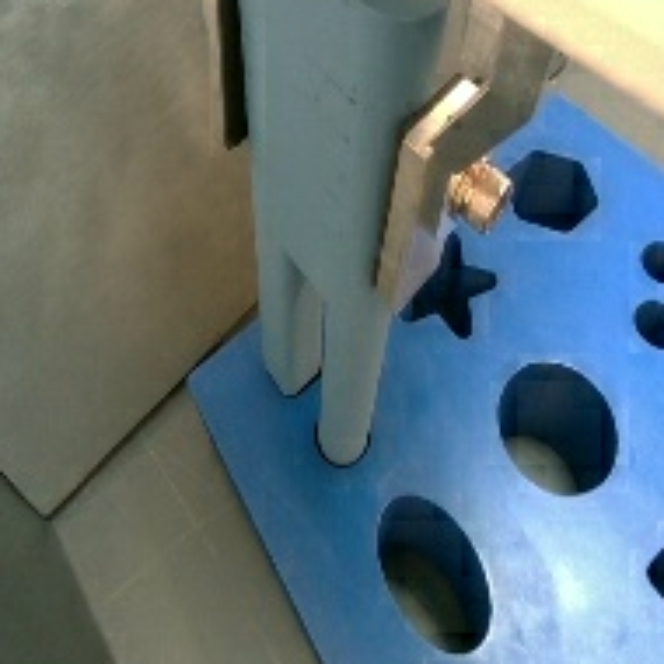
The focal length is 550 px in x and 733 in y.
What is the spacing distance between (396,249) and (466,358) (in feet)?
0.404

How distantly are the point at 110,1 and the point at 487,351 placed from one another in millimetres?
227

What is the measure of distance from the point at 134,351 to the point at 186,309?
0.033 m

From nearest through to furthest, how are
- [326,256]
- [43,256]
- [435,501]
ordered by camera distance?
[326,256], [435,501], [43,256]

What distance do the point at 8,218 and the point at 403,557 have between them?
22.1cm

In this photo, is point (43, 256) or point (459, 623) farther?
point (43, 256)

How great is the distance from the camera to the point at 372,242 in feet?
0.436

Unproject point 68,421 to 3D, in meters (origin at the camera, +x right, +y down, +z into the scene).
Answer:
(-0.134, 0.034, 0.267)

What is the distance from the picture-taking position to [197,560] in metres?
0.258

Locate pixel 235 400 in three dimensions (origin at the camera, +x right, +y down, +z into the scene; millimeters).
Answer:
(-42, 22, 236)

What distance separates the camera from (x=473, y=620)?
0.734 ft

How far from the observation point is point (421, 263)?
12.9 cm

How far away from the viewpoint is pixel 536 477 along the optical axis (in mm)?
261

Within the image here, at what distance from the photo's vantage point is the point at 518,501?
21.1 cm

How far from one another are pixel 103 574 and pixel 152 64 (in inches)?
7.75

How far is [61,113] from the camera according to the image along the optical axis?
260 millimetres

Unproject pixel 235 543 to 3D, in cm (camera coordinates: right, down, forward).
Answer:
(-4.6, 7.5, 26.1)

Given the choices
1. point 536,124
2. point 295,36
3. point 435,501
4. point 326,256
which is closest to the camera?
point 295,36

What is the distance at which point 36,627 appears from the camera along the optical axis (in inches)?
8.30

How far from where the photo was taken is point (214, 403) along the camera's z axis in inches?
9.32

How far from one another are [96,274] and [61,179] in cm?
3.9

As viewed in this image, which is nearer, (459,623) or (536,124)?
(459,623)

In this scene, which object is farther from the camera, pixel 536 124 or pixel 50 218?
pixel 536 124
